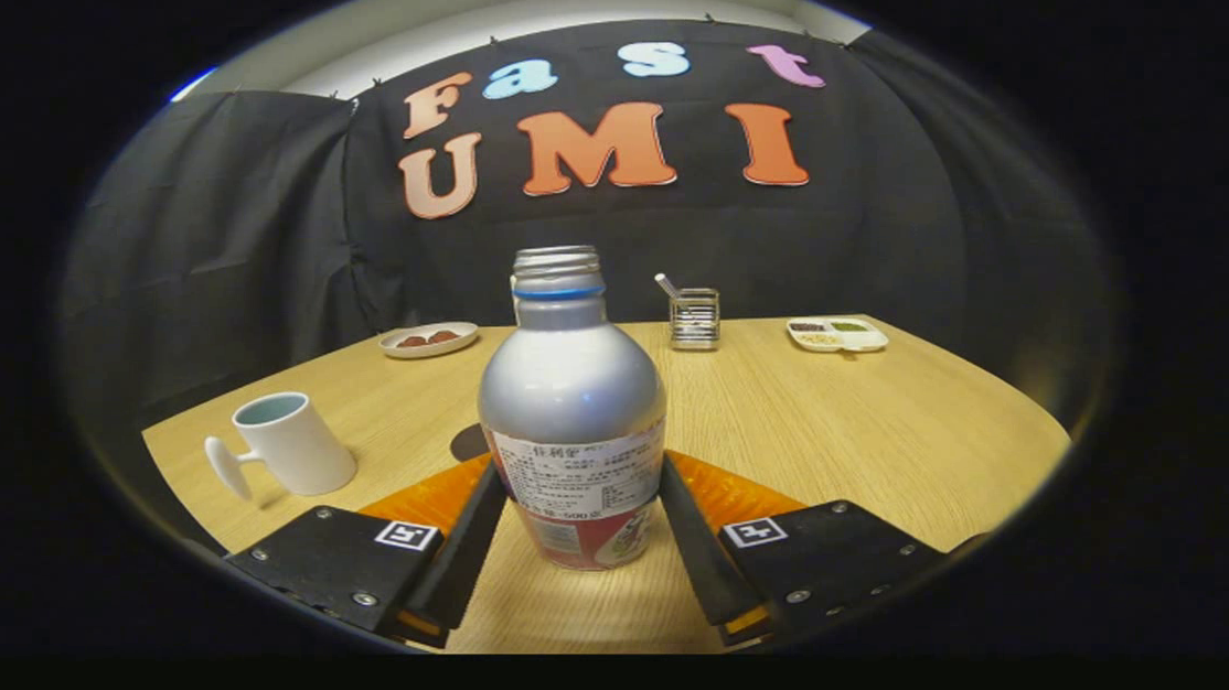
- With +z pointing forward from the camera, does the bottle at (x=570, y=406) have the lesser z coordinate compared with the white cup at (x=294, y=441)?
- Yes
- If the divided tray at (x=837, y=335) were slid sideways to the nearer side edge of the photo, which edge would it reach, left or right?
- Right
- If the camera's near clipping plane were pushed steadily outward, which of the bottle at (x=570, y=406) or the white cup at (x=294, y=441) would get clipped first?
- The bottle
